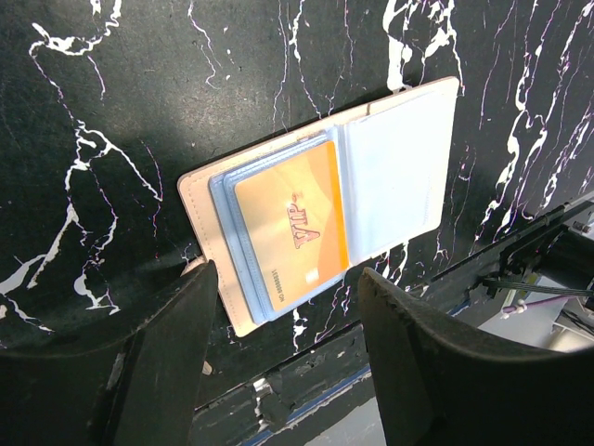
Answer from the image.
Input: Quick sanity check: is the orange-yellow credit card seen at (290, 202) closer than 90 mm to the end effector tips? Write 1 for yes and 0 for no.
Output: 1
